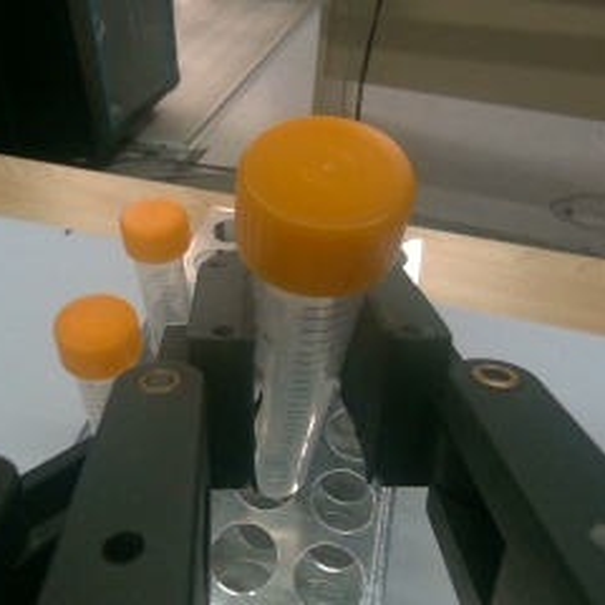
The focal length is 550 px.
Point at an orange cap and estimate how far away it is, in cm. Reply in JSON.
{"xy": [326, 187], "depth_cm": 6.1}
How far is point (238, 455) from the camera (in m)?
0.080
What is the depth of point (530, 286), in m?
0.369
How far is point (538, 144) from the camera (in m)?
1.936
